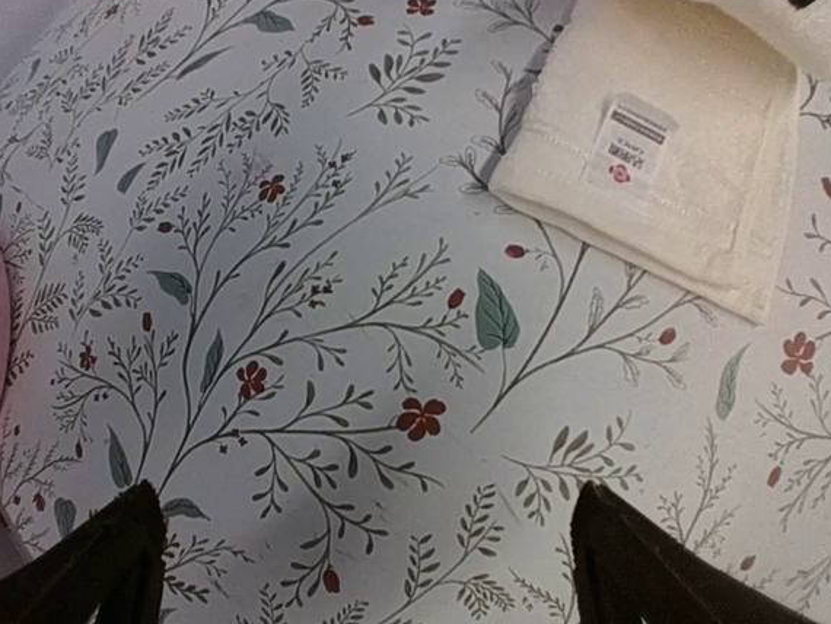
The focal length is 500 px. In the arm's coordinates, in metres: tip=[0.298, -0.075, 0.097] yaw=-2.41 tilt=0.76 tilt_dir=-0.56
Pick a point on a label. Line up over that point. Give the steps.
Label: pixel (634, 134)
Where the gripper would land: (431, 466)
Gap right in the image ≈ 0.094 m
Gap up in the image ≈ 0.128 m
Image right, in the arm's axes = (cos(yaw), sin(yaw)) = (cos(-2.41), sin(-2.41)) = (-0.744, -0.668)
Image up, in the arm's axes = (-sin(yaw), cos(yaw)) = (0.668, -0.744)
Move = gap right × image right + gap up × image up = 0.094 × (-0.744, -0.668) + 0.128 × (0.668, -0.744) = (0.016, -0.158) m
Target = tip + move = (0.298, -0.075) + (0.016, -0.158) = (0.314, -0.233) m
Length of the move = √(0.016² + (-0.158)²) = 0.159 m
Lined up before moving (within 0.02 m)? 0.159 ≥ 0.02, so no
